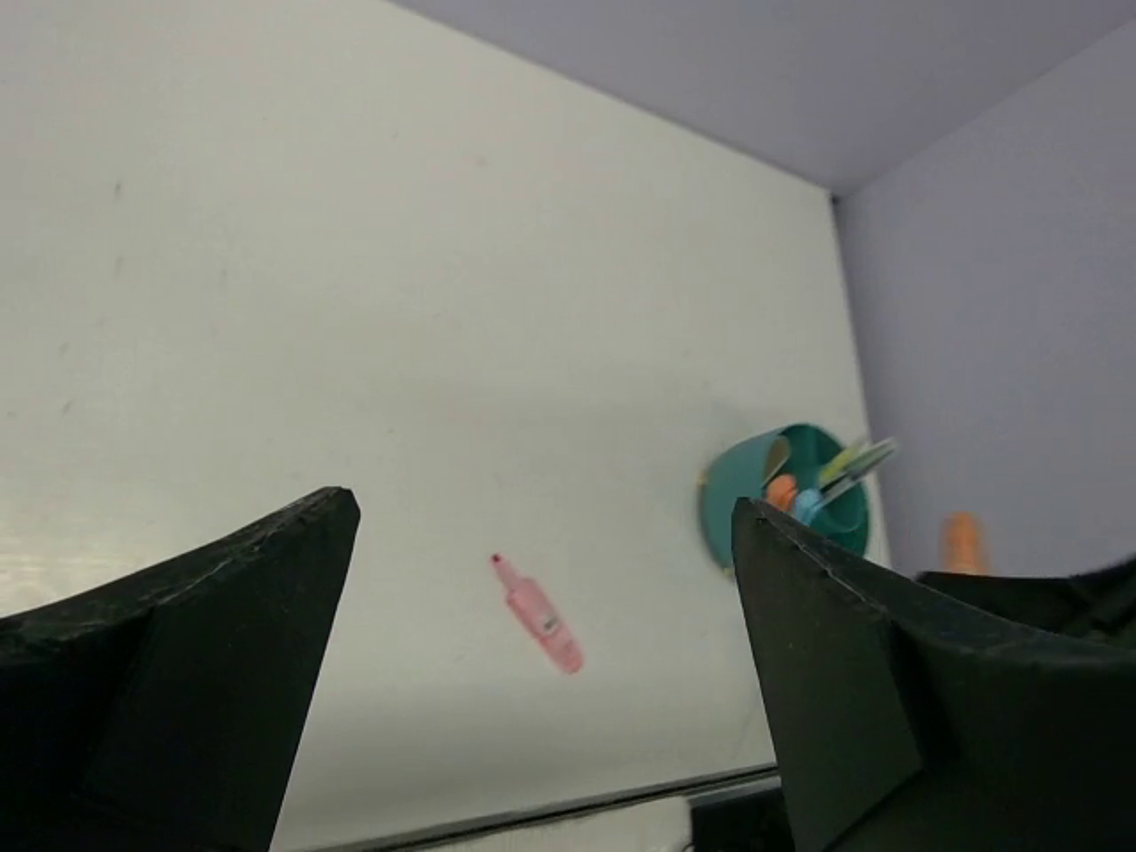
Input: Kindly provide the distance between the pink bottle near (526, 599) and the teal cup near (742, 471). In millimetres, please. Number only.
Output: 225
